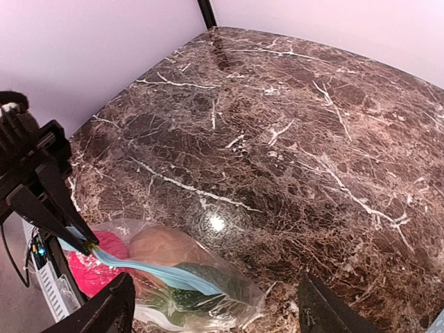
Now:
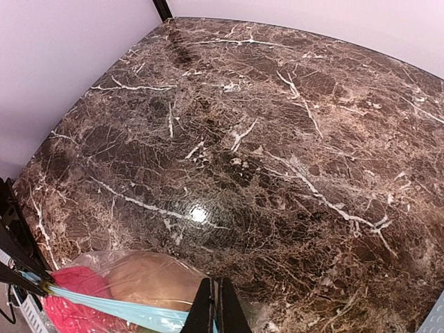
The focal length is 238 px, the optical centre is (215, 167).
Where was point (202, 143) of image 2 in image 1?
[242, 136]
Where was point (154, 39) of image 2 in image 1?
[199, 44]
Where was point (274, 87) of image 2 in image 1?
[310, 94]
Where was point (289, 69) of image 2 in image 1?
[324, 80]
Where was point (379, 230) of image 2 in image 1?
[398, 226]
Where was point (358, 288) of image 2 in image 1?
[376, 277]
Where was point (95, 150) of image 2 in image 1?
[137, 134]
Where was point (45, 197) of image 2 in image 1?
[81, 172]
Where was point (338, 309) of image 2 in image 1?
[357, 295]
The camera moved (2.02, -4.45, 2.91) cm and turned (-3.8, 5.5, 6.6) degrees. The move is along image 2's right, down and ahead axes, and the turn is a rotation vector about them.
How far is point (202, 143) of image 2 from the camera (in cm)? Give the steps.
In image 1: (242, 136)
Lens distortion: small
With the camera's turn undone = (242, 136) rotated by (3.8, -5.5, -6.6) degrees = (215, 118)
Parallax in y = 118 − 143 = -25 px
Pixels from centre = 118 − 167 = -49 px
Depth = (focal length × move down − pixels from centre × move ahead) ÷ parallax = (238 × (-4.45) − (-49) × 2.91) ÷ (-25) = (-1059.1 − (-142.59)) ÷ (-25) = -916.51 ÷ (-25) = 36.7 cm
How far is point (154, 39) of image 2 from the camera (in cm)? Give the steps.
In image 1: (199, 44)
Lens distortion: too large to triangulate
Estimated depth ≈ 60.5 cm
